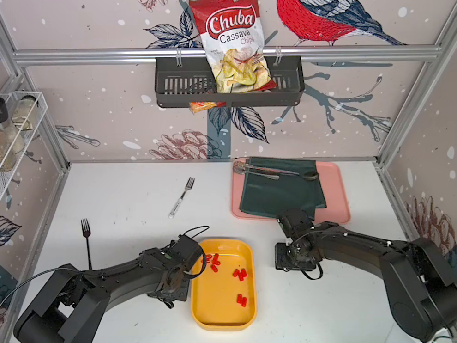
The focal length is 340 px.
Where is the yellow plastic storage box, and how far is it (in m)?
(225, 297), 0.897 m
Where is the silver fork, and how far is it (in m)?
(192, 181), 1.162 m
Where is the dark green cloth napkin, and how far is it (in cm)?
(262, 195), 112.8 cm
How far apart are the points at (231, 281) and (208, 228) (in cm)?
18.6
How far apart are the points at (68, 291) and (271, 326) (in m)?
0.55
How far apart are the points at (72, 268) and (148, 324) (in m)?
0.43
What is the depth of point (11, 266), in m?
0.97
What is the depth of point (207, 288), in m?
0.91
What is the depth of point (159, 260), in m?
0.66
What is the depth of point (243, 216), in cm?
107.1
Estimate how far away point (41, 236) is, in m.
1.10
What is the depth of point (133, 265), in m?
0.60
